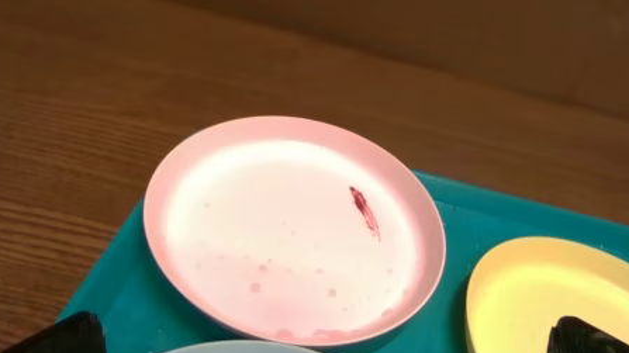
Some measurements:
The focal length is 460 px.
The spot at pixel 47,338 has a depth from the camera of 8.0 centimetres.
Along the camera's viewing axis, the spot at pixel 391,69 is 55.0 centimetres out.
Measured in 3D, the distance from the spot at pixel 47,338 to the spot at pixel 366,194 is 26.5 centimetres.
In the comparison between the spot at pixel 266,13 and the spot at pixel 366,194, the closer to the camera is the spot at pixel 366,194.
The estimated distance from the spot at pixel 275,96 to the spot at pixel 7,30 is 25.9 centimetres.
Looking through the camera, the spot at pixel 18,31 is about 43.7 centimetres away.
